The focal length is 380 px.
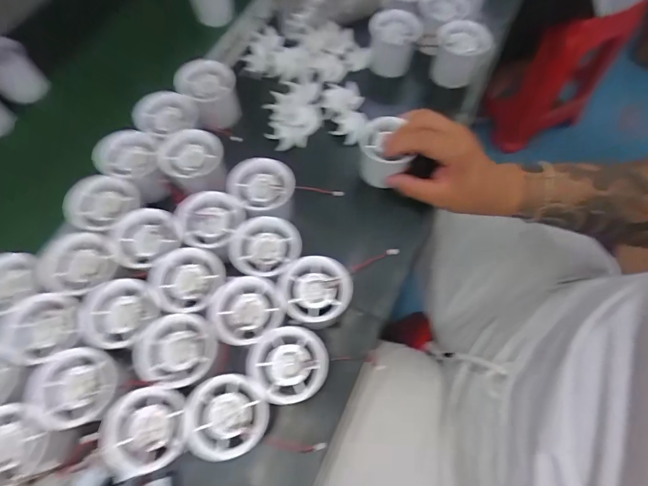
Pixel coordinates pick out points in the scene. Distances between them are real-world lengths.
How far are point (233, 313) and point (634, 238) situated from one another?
1.339ft

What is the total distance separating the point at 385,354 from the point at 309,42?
1.364ft

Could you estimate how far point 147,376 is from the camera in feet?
0.974

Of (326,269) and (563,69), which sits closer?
(326,269)

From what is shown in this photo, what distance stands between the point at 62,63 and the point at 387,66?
0.670m

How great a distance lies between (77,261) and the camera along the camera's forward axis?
33.5 cm

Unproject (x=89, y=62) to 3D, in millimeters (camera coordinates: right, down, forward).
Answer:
(-473, -364, 762)

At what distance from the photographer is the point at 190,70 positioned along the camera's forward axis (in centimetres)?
41.5

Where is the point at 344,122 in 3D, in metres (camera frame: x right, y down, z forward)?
(0.024, -0.140, 0.438)

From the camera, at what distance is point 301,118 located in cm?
43.5

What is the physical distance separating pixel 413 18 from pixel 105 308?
1.484ft

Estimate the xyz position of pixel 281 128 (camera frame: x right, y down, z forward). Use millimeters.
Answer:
(-49, -131, 433)

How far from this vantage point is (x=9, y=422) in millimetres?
284

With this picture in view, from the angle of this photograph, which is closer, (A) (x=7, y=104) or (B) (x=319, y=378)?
(B) (x=319, y=378)

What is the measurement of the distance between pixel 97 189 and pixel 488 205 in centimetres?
38.4

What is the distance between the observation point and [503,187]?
1.244 feet

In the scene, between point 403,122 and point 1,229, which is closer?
point 403,122

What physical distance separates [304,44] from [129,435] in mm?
458

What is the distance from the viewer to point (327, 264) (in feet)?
1.077

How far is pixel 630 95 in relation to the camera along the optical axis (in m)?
1.229

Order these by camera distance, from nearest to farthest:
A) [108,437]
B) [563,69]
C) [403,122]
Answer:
[108,437]
[403,122]
[563,69]

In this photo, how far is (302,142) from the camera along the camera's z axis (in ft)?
1.416

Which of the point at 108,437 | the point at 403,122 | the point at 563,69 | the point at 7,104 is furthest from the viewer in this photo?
the point at 563,69
